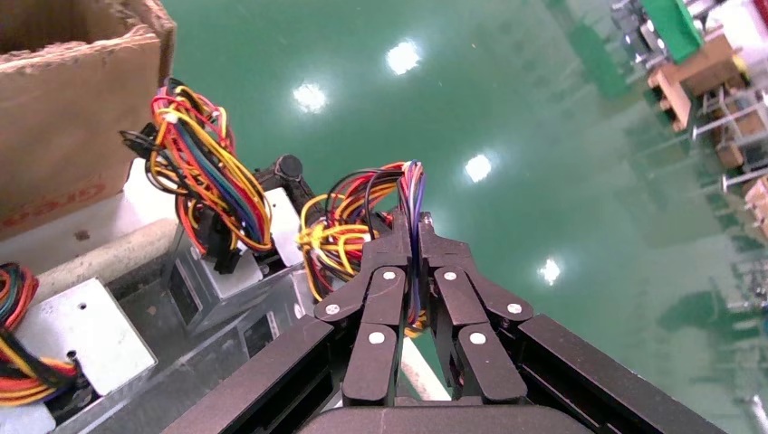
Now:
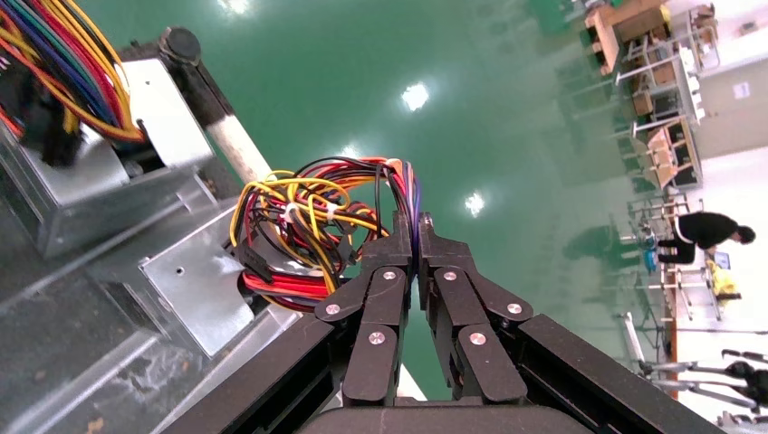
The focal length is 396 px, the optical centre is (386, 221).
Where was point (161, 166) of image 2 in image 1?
[284, 267]
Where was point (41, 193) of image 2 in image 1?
[208, 291]
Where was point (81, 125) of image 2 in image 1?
[238, 243]
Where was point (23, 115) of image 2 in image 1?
[209, 241]
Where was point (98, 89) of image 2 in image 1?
[254, 220]
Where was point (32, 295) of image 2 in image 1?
[179, 365]
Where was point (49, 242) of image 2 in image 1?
[199, 325]
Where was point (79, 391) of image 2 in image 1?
out of view
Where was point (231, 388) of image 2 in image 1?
on the gripper
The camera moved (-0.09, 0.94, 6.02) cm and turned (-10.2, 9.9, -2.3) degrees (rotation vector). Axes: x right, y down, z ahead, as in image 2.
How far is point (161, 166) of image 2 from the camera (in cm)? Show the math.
In image 1: (284, 267)
Lens distortion: small
Without the rotation = (284, 267) rotated by (10.2, -9.9, 2.3) degrees = (207, 191)
Disparity in x = 207 - 161 = 46 px
Pixels from centre = 207 - 386 = -179 px
Depth = (focal length × move right - pixels from centre × move ahead) / disparity = (396 × (-0.09) - (-179) × 6.02) / 46 = (-35.64 - (-1077.58)) / 46 = 1041.94 / 46 = 22.7 cm
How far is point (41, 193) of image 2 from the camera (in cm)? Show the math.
In image 1: (208, 291)
Lens distortion: small
Without the rotation = (208, 291) rotated by (10.2, -9.9, 2.3) degrees = (120, 214)
Disparity in x = 120 - 41 = 79 px
Pixels from centre = 120 - 386 = -266 px
Depth = (focal length × move right - pixels from centre × move ahead) / disparity = (396 × (-0.09) - (-266) × 6.02) / 79 = (-35.64 - (-1601.32)) / 79 = 1565.68 / 79 = 19.8 cm
